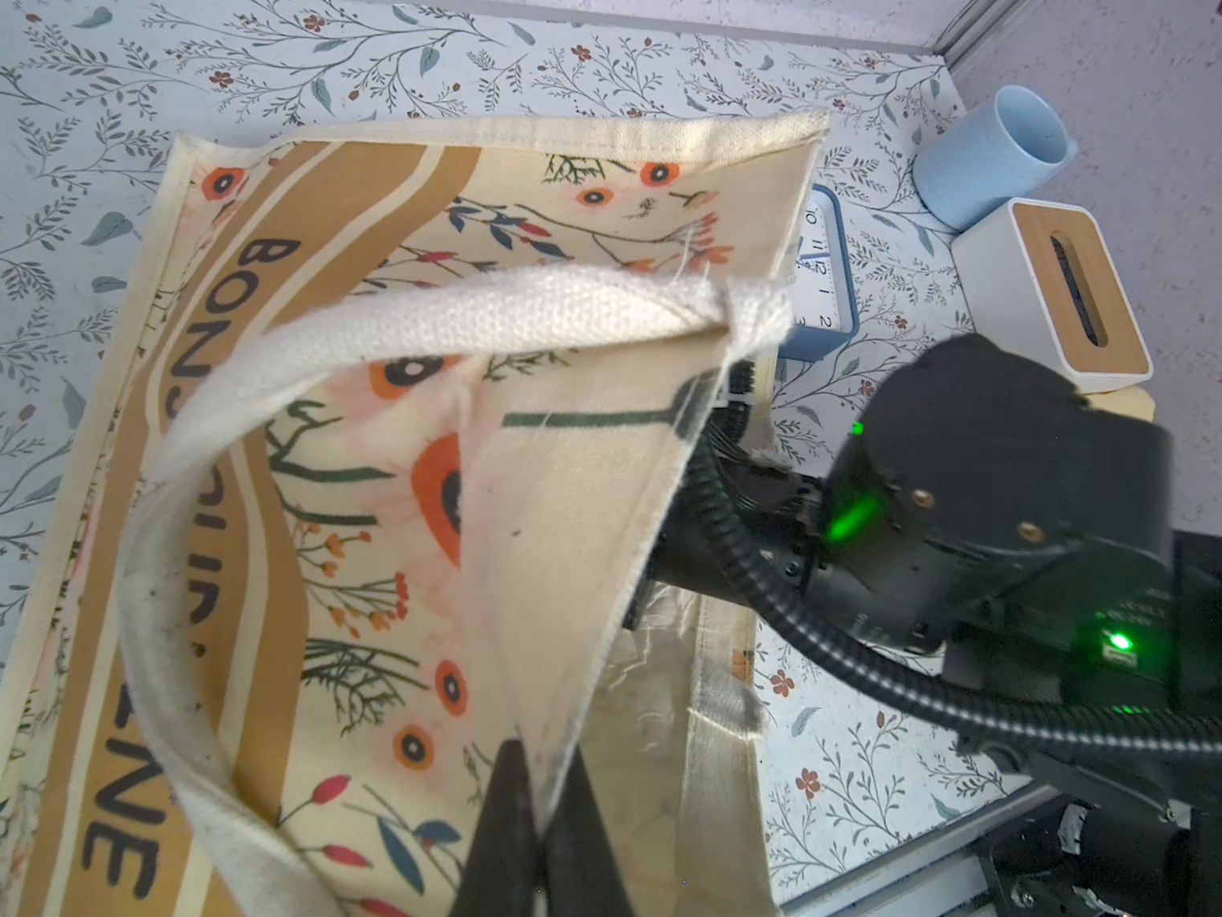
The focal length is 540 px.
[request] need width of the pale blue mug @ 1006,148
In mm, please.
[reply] about 90 mm
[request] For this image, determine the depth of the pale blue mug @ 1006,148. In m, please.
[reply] about 0.504 m
